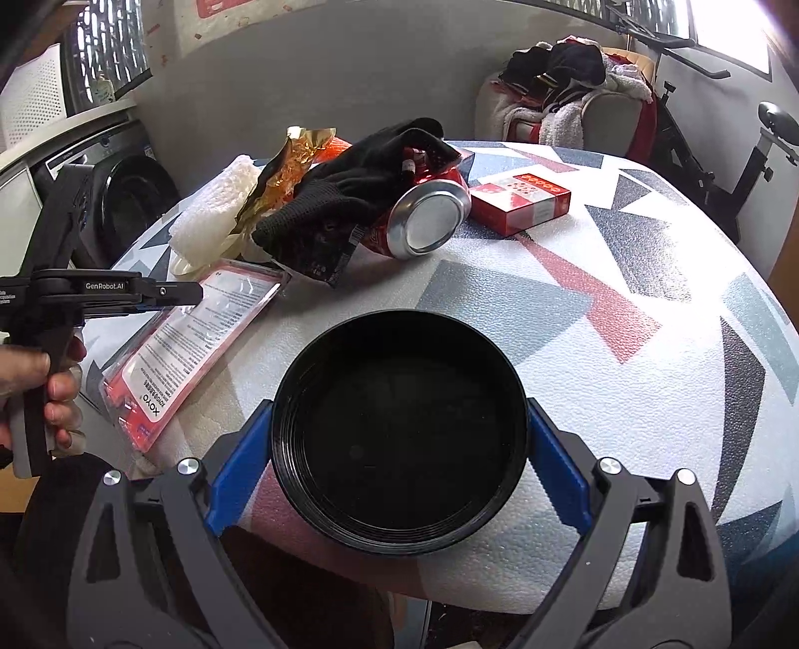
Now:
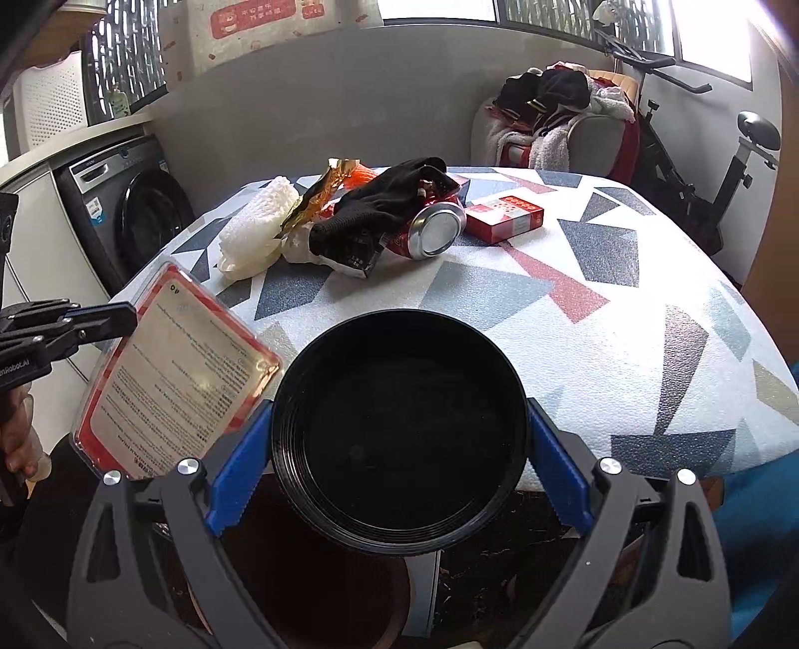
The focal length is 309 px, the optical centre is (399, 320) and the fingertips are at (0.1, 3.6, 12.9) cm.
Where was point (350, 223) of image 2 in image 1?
[306, 215]
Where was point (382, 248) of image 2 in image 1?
[353, 247]
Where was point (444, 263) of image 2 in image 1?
[441, 264]
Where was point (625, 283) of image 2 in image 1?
[676, 297]
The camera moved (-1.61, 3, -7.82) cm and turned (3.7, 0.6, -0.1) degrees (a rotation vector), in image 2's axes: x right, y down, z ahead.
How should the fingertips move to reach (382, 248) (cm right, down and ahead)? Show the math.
Same point in image 1: (353, 247)
Lens distortion: small
With the camera's turn undone = (353, 247) rotated by (-3.7, -0.6, 0.1) degrees = (350, 268)
Disparity in x = 350 − 382 = -32 px
Pixels from centre = 350 − 399 = -49 px
Depth = (focal length × move right − pixels from centre × move ahead) ÷ disparity = (309 × (-1.61) − (-49) × (-7.82)) ÷ (-32) = (-497.49 − 383.18) ÷ (-32) = -880.67 ÷ (-32) = 27.5 cm
Right of the camera ≈ -1.6 cm
Down from the camera ≈ -6.6 cm
From the fingertips = (right, down, depth) − fingertips = (-1.6, -6.6, 27.5) − (0.1, 3.6, 12.9) = (-1.7, -10.2, 14.6) cm
Would closing now pinch that exact spot? no
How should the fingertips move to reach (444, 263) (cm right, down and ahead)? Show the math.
Same point in image 1: (441, 264)
Lens distortion: small
With the camera's turn undone = (441, 264) rotated by (-3.7, -0.6, 0.1) degrees = (437, 285)
Disparity in y = 285 − 263 = 22 px
Pixels from centre = 285 − 320 = -35 px
Depth = (focal length × move down − pixels from centre × move ahead) ÷ disparity = (309 × 3 − (-35) × (-7.82)) ÷ 22 = (927 − 273.7) ÷ 22 = 653.3 ÷ 22 = 29.7 cm
Right of the camera = (x − centre x) × depth ÷ focal length = (444 − 399) × 29.7 ÷ 309 = 4.3 cm
Down from the camera = (y − centre y) × depth ÷ focal length = (263 − 320) × 29.7 ÷ 309 = -5.5 cm
From the fingertips = (right, down, depth) − fingertips = (4.3, -5.5, 29.7) − (0.1, 3.6, 12.9) = (4.2, -9.1, 16.8) cm
Would closing now pinch that exact spot? no
